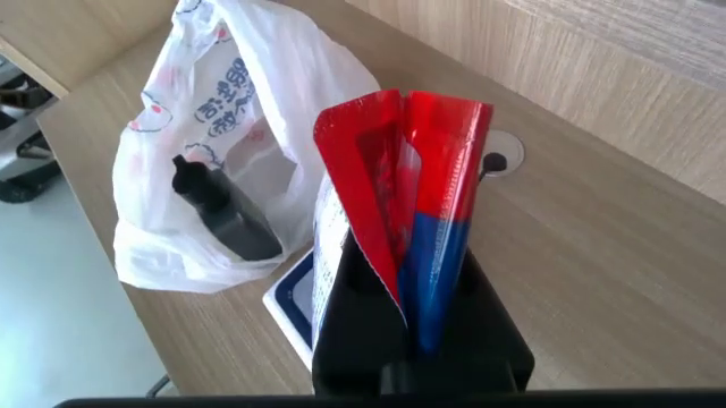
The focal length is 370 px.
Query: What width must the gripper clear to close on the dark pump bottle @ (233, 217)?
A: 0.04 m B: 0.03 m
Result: A
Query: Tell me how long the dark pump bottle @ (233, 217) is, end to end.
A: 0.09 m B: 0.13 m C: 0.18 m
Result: B
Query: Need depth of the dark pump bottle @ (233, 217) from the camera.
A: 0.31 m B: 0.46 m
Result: A
